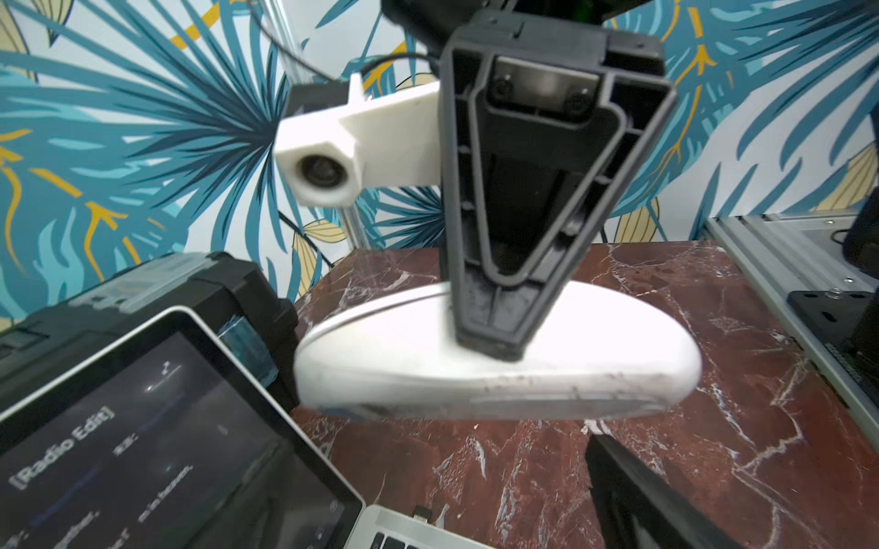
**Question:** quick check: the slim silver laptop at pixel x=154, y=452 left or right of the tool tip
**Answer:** Left.

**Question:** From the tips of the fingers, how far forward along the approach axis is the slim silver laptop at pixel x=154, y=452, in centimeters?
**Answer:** 4.5 centimeters.

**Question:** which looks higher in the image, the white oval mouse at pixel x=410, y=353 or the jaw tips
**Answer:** The white oval mouse at pixel x=410, y=353.

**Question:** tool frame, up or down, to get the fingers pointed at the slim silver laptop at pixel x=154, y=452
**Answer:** Down.

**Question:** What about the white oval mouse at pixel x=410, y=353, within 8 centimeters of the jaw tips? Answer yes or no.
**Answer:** Yes.

